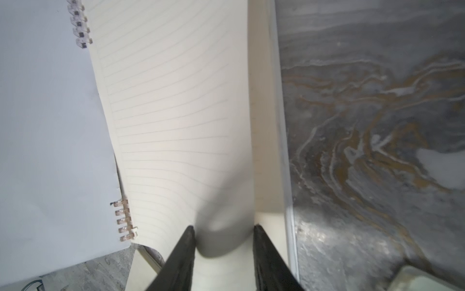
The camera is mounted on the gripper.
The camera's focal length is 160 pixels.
How far are the tips of the gripper jaws from the page near column 168, row 50? Tell me briefly.
Answer: 112 mm from the fingertips.
